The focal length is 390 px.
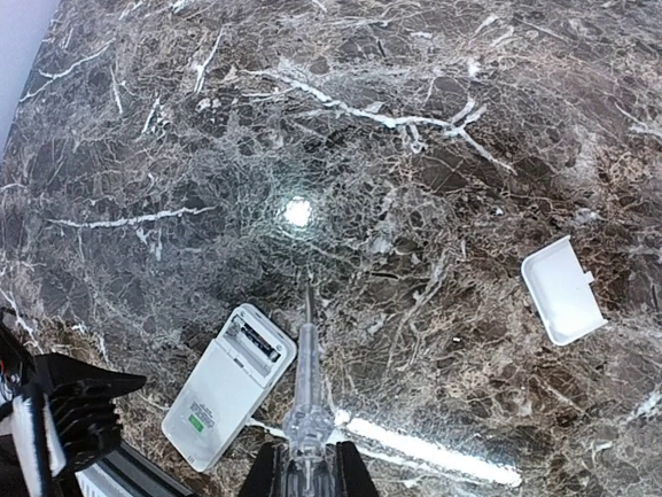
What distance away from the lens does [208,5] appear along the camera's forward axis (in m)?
0.338

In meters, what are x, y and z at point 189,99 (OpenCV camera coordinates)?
(-0.127, -0.138, 0.327)

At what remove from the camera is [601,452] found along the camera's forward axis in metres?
0.180

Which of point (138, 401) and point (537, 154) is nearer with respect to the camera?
point (537, 154)

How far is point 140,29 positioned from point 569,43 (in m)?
0.436

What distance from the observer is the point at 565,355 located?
0.653 ft

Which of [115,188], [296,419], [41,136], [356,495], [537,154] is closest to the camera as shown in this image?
[356,495]

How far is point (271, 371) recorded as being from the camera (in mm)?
253

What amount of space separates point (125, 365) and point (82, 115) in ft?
1.015

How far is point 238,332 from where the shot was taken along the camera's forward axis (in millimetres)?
264

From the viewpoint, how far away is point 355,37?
0.272 m

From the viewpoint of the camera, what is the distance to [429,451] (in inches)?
8.70

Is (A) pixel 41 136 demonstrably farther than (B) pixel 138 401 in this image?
Yes

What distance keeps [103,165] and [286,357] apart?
0.952 ft

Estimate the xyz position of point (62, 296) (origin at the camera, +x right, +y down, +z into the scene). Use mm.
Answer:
(-306, 54, 375)

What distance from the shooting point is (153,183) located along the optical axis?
332 mm

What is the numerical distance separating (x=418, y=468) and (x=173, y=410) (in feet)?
0.623
